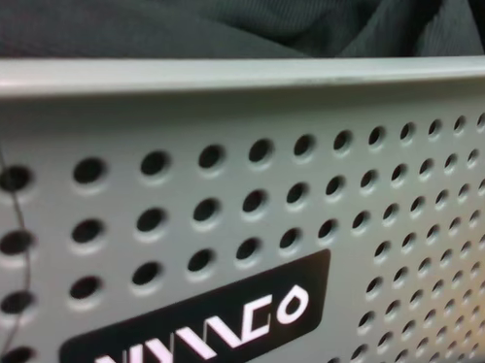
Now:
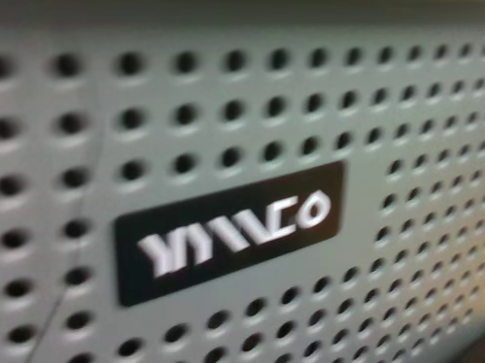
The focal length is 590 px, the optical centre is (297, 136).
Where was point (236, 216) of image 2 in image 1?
[203, 325]
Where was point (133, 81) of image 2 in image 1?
[93, 188]
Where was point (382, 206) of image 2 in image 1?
[366, 290]
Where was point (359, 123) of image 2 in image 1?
[345, 208]
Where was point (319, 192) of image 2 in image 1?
[296, 287]
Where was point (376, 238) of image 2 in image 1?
[359, 324]
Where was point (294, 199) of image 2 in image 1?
[269, 297]
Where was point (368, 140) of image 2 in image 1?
[354, 224]
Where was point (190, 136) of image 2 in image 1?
[157, 241]
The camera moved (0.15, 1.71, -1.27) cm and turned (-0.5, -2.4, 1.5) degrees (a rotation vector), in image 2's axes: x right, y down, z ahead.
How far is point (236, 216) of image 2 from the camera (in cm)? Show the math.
Match in image 1: (203, 325)
Lens distortion: small
Without the rotation = (203, 325) rotated by (0.5, 2.4, -1.5) degrees = (233, 320)
Parallax in y = 320 - 216 = 104 px
Pixels from centre = 320 - 136 = 184 px
Depth = (focal length * move down - pixels from centre * move ahead) / parallax = (590 * 1.71 - 184 * (-1.27)) / 104 = (1008.9 - (-233.68)) / 104 = 1242.58 / 104 = 11.9 cm
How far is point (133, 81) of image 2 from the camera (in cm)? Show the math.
Match in image 1: (93, 188)
Lens distortion: small
Without the rotation = (93, 188) rotated by (0.5, 2.4, -1.5) degrees = (122, 187)
Parallax in y = 187 - 81 = 106 px
Pixels from centre = 187 - 136 = 51 px
Depth = (focal length * move down - pixels from centre * move ahead) / parallax = (590 * 1.71 - 51 * (-1.27)) / 106 = (1008.9 - (-64.77)) / 106 = 1073.67 / 106 = 10.1 cm
